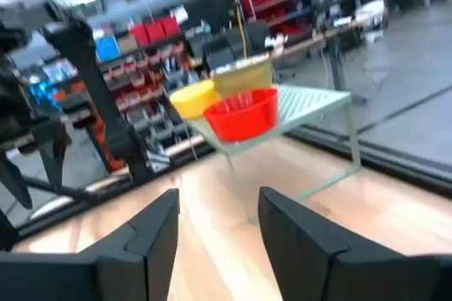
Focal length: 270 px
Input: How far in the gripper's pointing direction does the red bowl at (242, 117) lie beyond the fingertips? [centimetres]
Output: 27.3 cm
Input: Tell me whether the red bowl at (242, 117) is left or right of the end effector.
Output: Right
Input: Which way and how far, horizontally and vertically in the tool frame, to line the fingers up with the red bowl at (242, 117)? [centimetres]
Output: 6.2 cm to the right / 3.2 cm down
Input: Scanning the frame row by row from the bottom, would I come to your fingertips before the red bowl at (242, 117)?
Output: Yes
